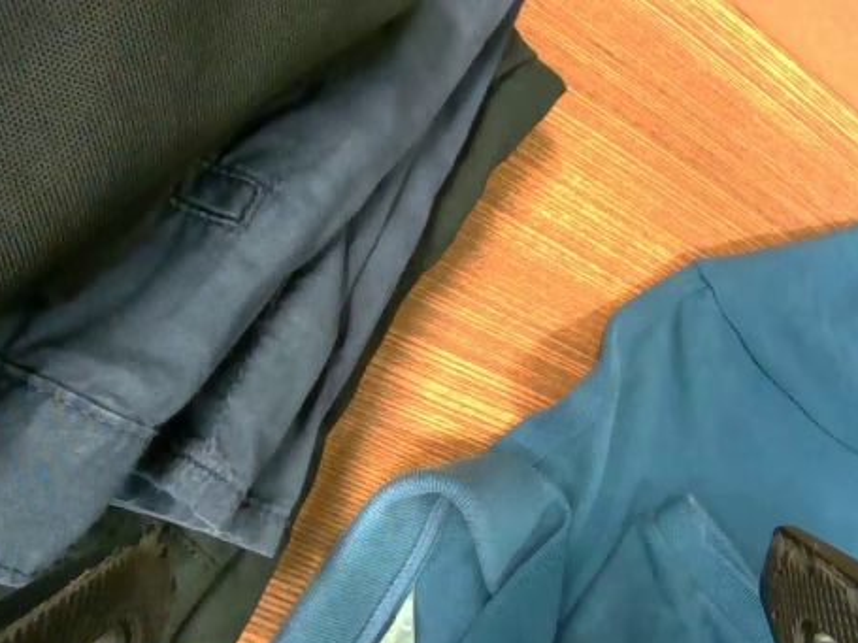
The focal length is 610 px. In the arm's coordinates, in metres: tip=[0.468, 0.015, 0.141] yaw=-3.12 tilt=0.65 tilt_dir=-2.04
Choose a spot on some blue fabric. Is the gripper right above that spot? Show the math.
Blue fabric: pixel (800, 398)
Going straight down, the gripper lands at: (336, 466)
Offset right in the picture ≈ 0.233 m
Offset up in the picture ≈ 0.028 m
Picture right, in the arm's axes = (cos(yaw), sin(yaw)) = (cos(-3.12), sin(-3.12)) = (-1.000, -0.022)
Picture up, in the arm's axes = (-sin(yaw), cos(yaw)) = (0.022, -1.000)
Move = offset right × picture right + offset up × picture up = 0.233 × (-1.000, -0.022) + 0.028 × (0.022, -1.000) = (-0.232, -0.033) m
Goal = tip + move = (0.468, 0.015) + (-0.232, -0.033) = (0.236, -0.018) m
Length of the move = √((-0.232)² + (-0.033)²) = 0.234 m
Lined up (within 0.02 m)? 0.234 ≥ 0.02, so no
